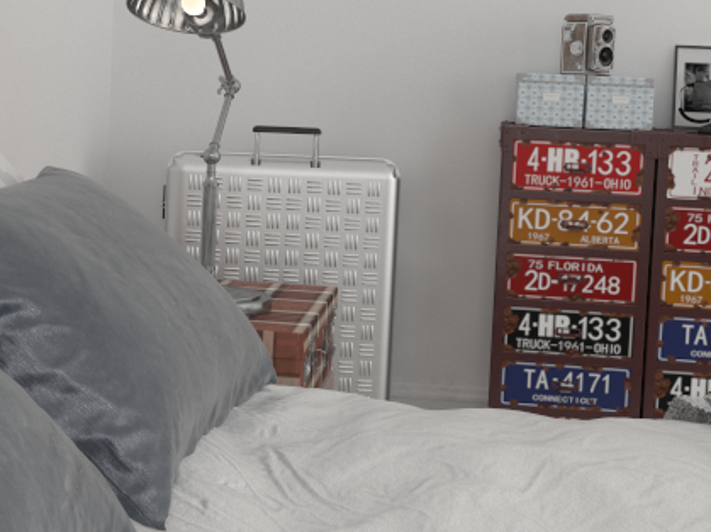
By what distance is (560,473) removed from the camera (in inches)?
73.1

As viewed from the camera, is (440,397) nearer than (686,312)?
No

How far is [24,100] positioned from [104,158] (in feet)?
2.50

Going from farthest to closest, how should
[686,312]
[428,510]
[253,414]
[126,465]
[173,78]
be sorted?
[173,78], [686,312], [253,414], [428,510], [126,465]

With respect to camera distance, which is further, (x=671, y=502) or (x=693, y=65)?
(x=693, y=65)

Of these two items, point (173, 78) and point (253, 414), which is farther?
point (173, 78)

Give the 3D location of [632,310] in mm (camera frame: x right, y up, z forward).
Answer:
(681, -109, 3776)

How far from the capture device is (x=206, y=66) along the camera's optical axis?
407 centimetres

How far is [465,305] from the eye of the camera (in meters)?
4.09

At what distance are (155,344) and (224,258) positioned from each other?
206 centimetres

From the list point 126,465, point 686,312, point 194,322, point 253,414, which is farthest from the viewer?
point 686,312

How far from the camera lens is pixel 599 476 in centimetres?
184

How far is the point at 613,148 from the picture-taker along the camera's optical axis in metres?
3.73

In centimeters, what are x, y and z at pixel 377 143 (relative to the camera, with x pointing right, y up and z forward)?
(6, 33, 406)

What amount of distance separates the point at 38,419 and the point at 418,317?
280 cm

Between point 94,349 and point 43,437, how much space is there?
34cm

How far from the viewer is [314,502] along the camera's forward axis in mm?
1794

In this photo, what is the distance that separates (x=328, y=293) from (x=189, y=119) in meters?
0.97

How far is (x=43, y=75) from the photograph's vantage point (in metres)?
3.46

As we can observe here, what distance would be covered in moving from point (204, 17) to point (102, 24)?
118cm

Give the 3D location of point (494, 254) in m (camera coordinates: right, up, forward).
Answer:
(0.37, 0.03, 4.07)

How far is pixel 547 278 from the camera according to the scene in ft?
12.4

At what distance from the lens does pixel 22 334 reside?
5.32ft
